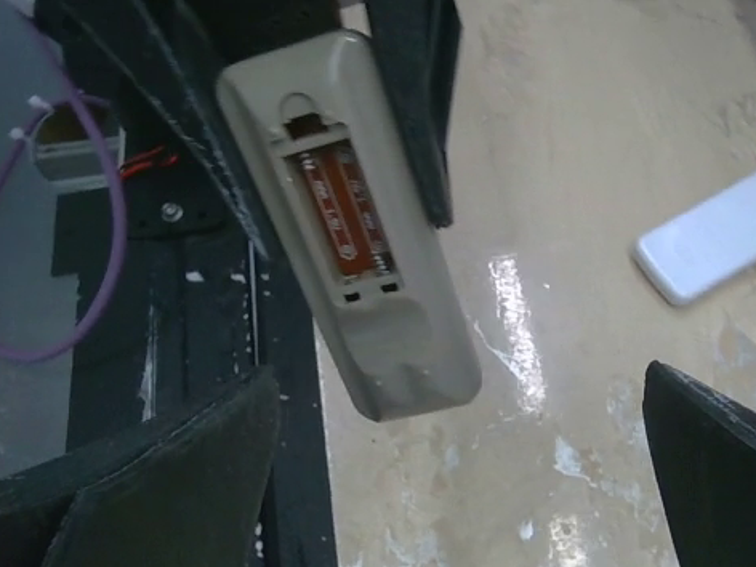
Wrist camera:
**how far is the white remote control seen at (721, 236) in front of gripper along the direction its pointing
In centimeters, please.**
It's 21.9 centimeters.

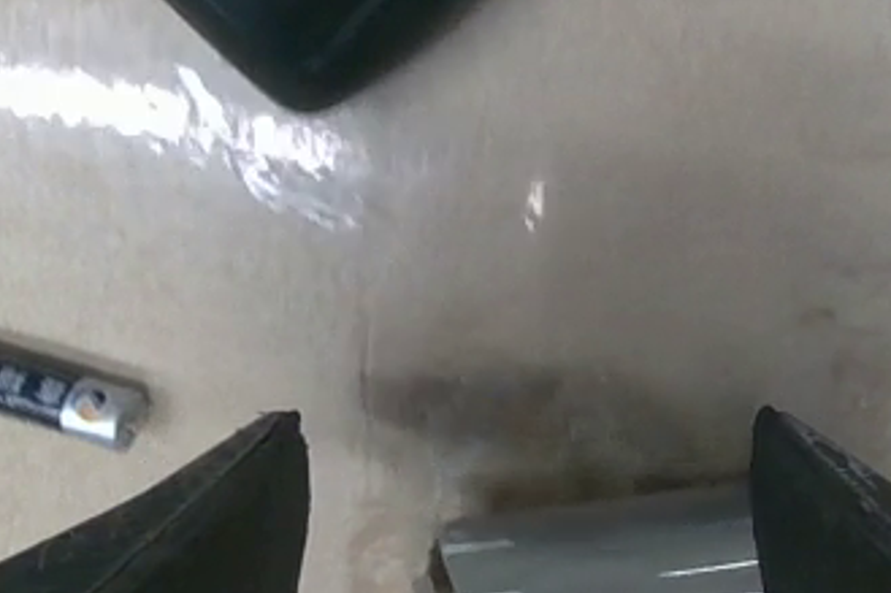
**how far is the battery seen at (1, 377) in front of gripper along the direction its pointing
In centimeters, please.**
It's 1.3 centimeters.

